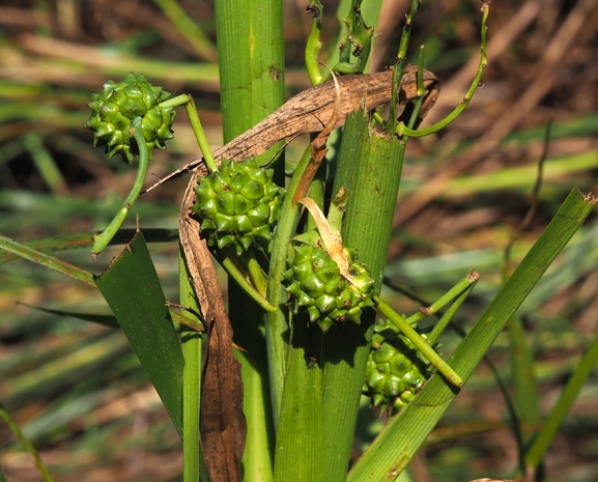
<question>What is the direct line distance between the green leaf blade @ (145, 321) and the green grass blade @ (239, 116)?</question>
<answer>62 mm.</answer>
<question>What's the green leaf blade @ (145, 321)'s width?</question>
<answer>11 mm.</answer>
<question>Is the spiky round fruit @ (326, 285) small enough across to fit a 50 mm opening?</question>
<answer>Yes.</answer>
<question>I'm curious how wide the green grass blade @ (239, 116) is.</question>
<answer>17 mm.</answer>
<question>The withered brown blade @ (319, 113) width?</question>
<answer>10 mm.</answer>
